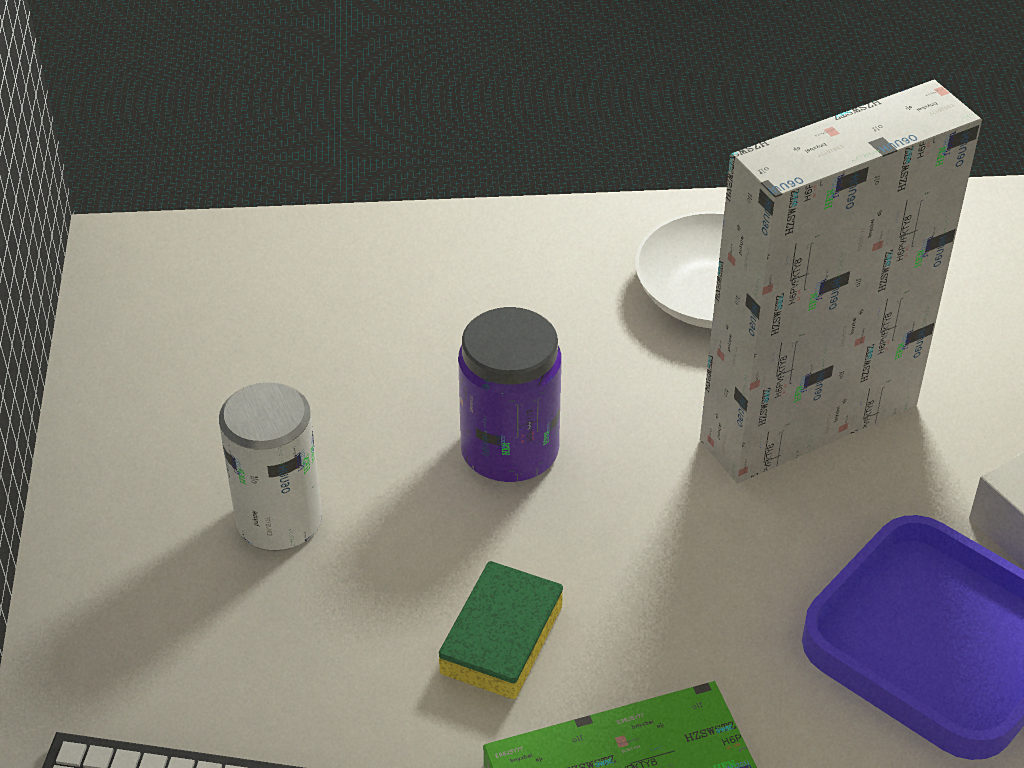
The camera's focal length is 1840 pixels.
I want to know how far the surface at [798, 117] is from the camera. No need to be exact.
10 ft
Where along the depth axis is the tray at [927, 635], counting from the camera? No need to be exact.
4 ft
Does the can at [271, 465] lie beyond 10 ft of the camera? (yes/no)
no
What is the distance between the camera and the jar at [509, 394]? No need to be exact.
4 ft
